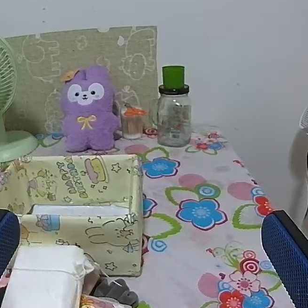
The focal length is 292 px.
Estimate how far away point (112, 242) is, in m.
0.304
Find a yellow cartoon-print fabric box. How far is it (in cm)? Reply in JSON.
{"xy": [91, 221], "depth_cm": 29.2}
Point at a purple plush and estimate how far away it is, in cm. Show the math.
Pixel: (90, 110)
Edge pixels: (62, 110), (113, 107)
Span in pixels = sqrt((113 - 62)^2 + (110 - 107)^2) = 51 px
True span ≈ 12.6 cm
Distance = focal length * true span / span in pixels = 292 * 12.6 / 51 = 72.1 cm
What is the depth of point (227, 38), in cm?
75.2
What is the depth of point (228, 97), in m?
0.807
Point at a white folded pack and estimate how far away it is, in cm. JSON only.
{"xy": [45, 283], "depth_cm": 22.9}
